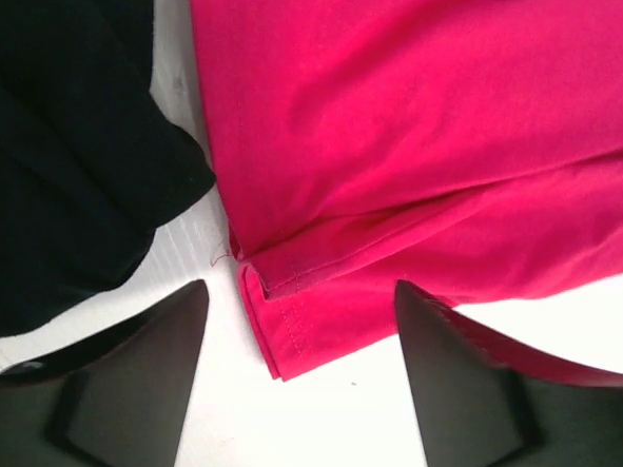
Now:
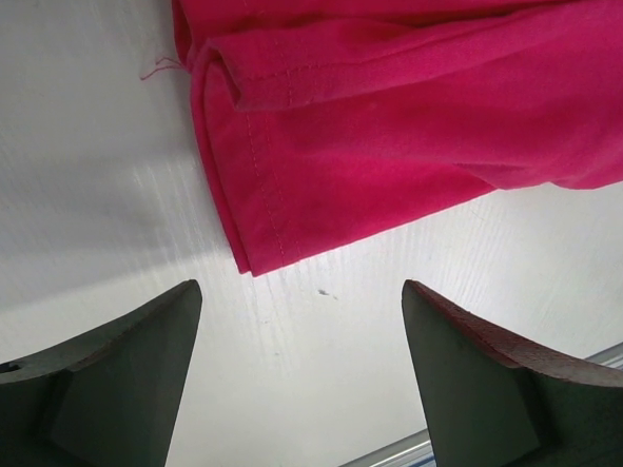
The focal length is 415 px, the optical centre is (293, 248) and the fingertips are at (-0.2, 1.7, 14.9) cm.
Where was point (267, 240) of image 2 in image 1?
[291, 357]
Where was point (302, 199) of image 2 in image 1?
[315, 324]
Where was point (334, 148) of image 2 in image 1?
[337, 291]
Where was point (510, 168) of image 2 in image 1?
[467, 297]
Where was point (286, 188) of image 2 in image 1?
[303, 318]
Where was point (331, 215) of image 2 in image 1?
[338, 333]
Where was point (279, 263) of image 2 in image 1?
[301, 370]
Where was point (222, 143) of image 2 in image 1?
[256, 298]
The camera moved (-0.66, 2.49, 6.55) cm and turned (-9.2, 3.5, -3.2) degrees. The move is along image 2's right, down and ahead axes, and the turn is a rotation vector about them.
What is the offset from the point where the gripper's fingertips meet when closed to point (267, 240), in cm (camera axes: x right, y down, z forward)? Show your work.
Match in image 1: (291, 357)
Lens distortion: small
Without the rotation = (291, 357) rotated by (9.2, -3.5, 3.2) degrees = (262, 287)
Disparity in y = 287 − 240 = 47 px
Pixels from centre = 287 − 248 = 39 px
Depth = (focal length × move down − pixels from centre × move ahead) ÷ disparity = (415 × 2.49 − 39 × 6.55) ÷ 47 = (1033.35 − 255.45) ÷ 47 = 777.9 ÷ 47 = 16.6 cm
Right of the camera = (x − centre x) × depth ÷ focal length = (267 − 293) × 16.6 ÷ 415 = -1.0 cm
Down from the camera = (y − centre y) × depth ÷ focal length = (240 − 248) × 16.6 ÷ 415 = -0.3 cm
From the fingertips = (right, down, depth) − fingertips = (-1.0, -0.3, 16.6) − (-0.2, 1.7, 14.9) = (-0.8, -2.0, 1.7) cm
Between the fingers? no
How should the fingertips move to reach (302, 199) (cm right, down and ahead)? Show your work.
Match in image 1: (315, 324)
Lens distortion: small
Without the rotation = (315, 324) rotated by (9.2, -3.5, 3.2) degrees = (287, 257)
Disparity in y = 257 − 199 = 58 px
Pixels from centre = 257 − 248 = 9 px
Depth = (focal length × move down − pixels from centre × move ahead) ÷ disparity = (415 × 2.49 − 9 × 6.55) ÷ 58 = (1033.35 − 58.95) ÷ 58 = 974.4 ÷ 58 = 16.8 cm
Right of the camera = (x − centre x) × depth ÷ focal length = (302 − 293) × 16.8 ÷ 415 = 0.4 cm
Down from the camera = (y − centre y) × depth ÷ focal length = (199 − 248) × 16.8 ÷ 415 = -2.0 cm
From the fingertips = (right, down, depth) − fingertips = (0.4, -2.0, 16.8) − (-0.2, 1.7, 14.9) = (0.6, -3.7, 1.9) cm
Between the fingers? no
